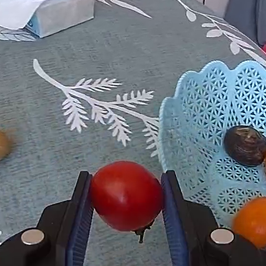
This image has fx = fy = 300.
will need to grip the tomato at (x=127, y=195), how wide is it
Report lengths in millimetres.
Around 30 mm.
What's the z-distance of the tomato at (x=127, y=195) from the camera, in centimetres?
Around 10.5 cm.
